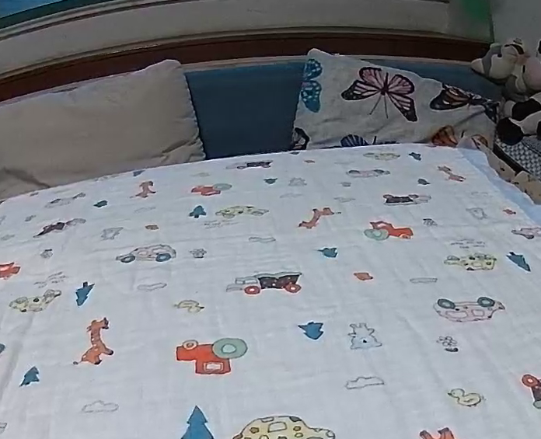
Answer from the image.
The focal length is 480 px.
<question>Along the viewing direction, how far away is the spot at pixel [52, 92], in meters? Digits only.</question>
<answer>1.3</answer>
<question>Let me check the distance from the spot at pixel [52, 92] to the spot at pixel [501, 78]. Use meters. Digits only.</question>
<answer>1.4</answer>
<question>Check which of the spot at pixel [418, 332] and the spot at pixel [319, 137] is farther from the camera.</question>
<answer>spot at pixel [319, 137]</answer>
